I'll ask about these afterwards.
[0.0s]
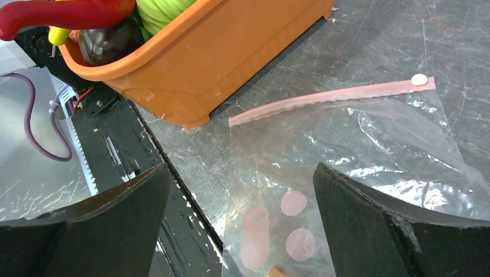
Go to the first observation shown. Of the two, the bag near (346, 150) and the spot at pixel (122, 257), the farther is the bag near (346, 150).
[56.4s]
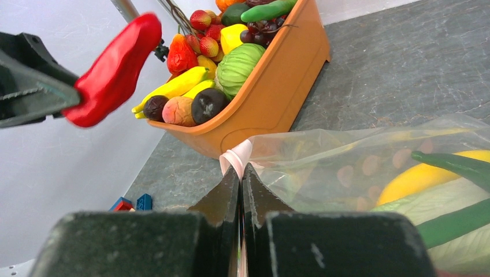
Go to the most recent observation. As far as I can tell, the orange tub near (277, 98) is 414 mm from the camera.
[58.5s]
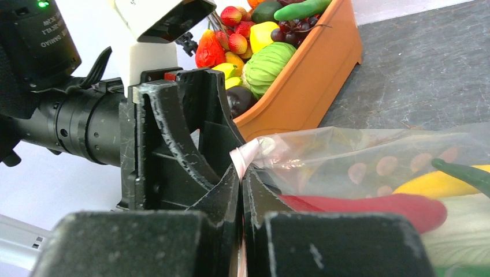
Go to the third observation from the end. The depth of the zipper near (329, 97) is 330 mm.
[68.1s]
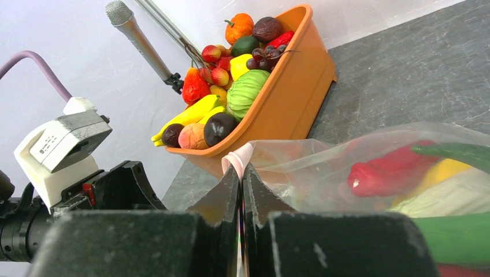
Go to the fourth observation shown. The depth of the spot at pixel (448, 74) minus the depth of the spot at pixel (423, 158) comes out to 61 mm.
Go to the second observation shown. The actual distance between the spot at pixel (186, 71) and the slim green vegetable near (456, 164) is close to 429 mm.
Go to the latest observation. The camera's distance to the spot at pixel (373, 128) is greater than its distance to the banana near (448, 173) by 120 mm.
